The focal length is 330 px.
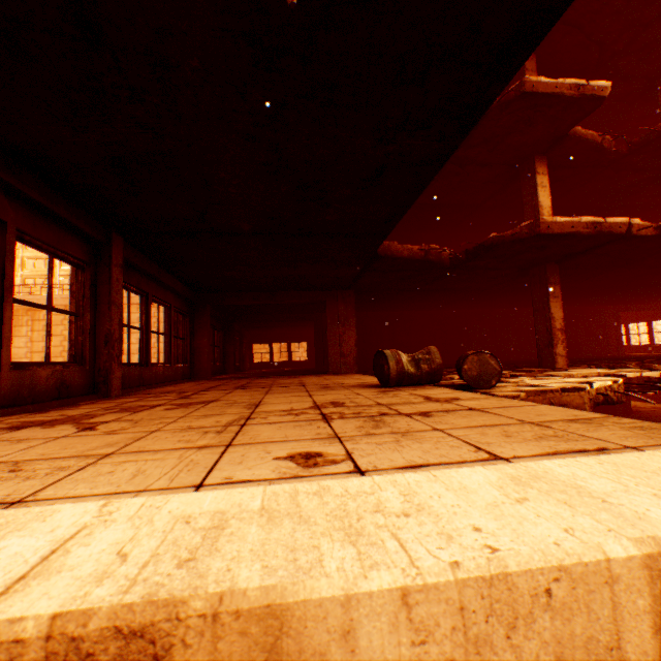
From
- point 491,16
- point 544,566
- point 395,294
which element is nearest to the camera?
point 544,566

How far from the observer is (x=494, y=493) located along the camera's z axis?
797mm

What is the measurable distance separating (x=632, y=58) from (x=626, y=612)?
14.9 metres

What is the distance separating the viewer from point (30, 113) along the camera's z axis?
286 cm

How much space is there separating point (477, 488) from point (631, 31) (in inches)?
540

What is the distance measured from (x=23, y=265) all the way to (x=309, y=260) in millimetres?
63869

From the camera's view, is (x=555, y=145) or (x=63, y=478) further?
(x=555, y=145)

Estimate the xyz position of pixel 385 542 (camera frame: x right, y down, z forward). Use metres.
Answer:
(0.10, 0.39, 0.60)

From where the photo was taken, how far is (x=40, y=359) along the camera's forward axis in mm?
41156

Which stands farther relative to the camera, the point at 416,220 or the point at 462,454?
the point at 416,220

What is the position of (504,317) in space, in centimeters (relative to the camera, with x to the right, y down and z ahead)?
(886, -66, 1683)

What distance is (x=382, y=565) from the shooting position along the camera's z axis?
538 mm

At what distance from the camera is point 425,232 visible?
46.3 ft

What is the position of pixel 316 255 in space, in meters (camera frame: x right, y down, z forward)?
(-0.30, -1.60, 7.08)

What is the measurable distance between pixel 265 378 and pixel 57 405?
5155 mm

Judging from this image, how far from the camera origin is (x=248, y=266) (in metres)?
7.68

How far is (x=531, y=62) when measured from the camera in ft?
30.3

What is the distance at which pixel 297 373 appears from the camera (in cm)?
1182

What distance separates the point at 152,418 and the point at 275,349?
4269 cm

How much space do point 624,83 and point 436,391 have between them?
44.5 feet

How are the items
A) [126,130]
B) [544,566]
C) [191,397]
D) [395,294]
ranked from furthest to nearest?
[395,294] → [191,397] → [126,130] → [544,566]

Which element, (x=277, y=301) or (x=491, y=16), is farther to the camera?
(x=277, y=301)

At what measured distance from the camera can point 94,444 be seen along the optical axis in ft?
5.96
